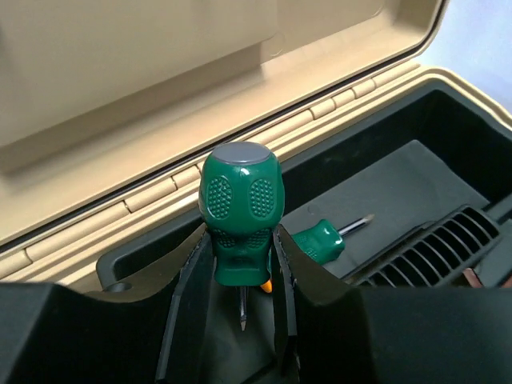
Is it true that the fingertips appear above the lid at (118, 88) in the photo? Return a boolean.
False.
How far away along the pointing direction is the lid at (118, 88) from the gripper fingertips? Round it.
6 cm forward.
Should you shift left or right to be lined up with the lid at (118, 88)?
It's left for the lid at (118, 88).
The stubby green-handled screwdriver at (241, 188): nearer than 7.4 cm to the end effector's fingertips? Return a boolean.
true
